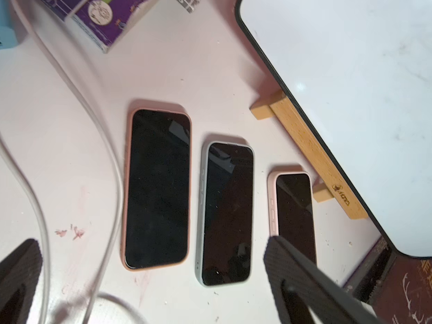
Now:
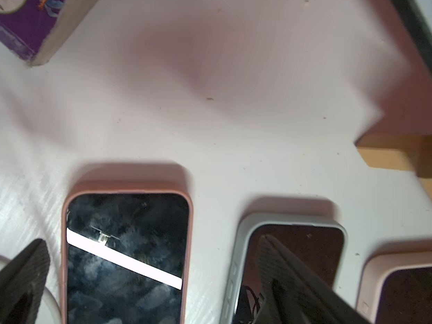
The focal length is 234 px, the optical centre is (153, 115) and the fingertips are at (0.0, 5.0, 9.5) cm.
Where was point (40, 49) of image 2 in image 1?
[114, 41]
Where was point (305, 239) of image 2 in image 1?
[234, 153]
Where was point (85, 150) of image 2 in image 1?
[132, 94]
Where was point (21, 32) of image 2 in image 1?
[106, 33]
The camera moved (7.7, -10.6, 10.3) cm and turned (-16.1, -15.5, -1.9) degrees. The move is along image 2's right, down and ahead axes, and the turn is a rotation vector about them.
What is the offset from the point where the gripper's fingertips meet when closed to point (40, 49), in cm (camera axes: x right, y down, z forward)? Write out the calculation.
In image 1: (114, 41)
Lens distortion: small
Corrected for the turn = (114, 41) rotated by (16.1, 15.5, 1.9) degrees = (181, -41)
Disparity in x = 181 − 40 = 141 px
Pixels from centre = 181 − 153 = 28 px
Depth = (focal length × move right − pixels from centre × move ahead) / disparity = (234 × 7.7 − 28 × 10.3) / 141 = (1801.8 − 288.4) / 141 = 1513.4 / 141 = 10.7 cm
Right of the camera ≈ -5.2 cm
Down from the camera ≈ -2.8 cm
From the fingertips = (right, down, depth) − fingertips = (-5.2, -2.8, 10.7) − (0.0, 5.0, 9.5) = (-5.2, -7.8, 1.2) cm
Between the fingers? no
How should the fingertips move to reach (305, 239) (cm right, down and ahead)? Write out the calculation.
In image 1: (234, 153)
Lens distortion: small
Corrected for the turn = (234, 153) rotated by (16.1, 15.5, 1.9) degrees = (313, 91)
Disparity in y = 91 − 239 = -148 px
Pixels from centre = 91 − 115 = -24 px
Depth = (focal length × move down − pixels from centre × move ahead) / disparity = (234 × (-10.6) − (-24) × 10.3) / (-148) = (-2480.4 − (-247.2)) / (-148) = -2233.2 / (-148) = 15.1 cm
Right of the camera ≈ 9.9 cm
Down from the camera ≈ 7.5 cm
From the fingertips = (right, down, depth) − fingertips = (9.9, 7.5, 15.1) − (0.0, 5.0, 9.5) = (9.9, 2.5, 5.6) cm
Between the fingers? no
